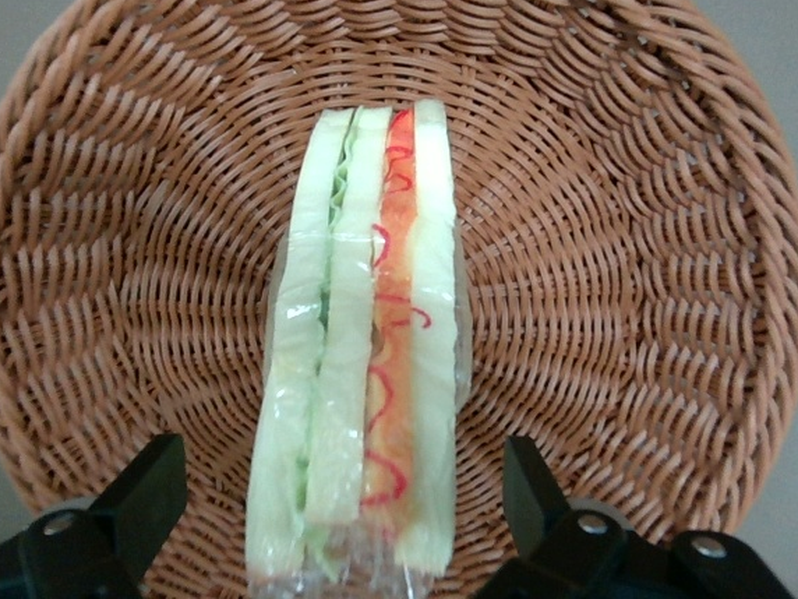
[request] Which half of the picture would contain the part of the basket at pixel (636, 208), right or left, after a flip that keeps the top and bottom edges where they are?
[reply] left
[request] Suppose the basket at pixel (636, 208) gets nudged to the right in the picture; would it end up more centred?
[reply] no
